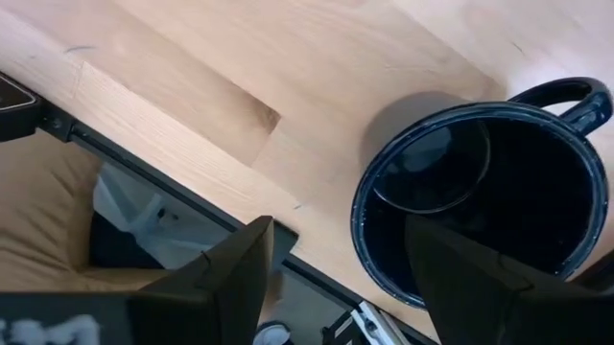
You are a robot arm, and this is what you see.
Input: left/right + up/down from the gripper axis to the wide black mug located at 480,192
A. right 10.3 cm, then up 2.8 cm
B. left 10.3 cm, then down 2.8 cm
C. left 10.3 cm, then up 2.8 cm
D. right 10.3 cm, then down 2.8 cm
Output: D. right 10.3 cm, then down 2.8 cm
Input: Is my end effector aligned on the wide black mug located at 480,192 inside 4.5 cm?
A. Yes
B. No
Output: B. No
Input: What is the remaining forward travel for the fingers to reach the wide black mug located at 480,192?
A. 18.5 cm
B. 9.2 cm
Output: B. 9.2 cm
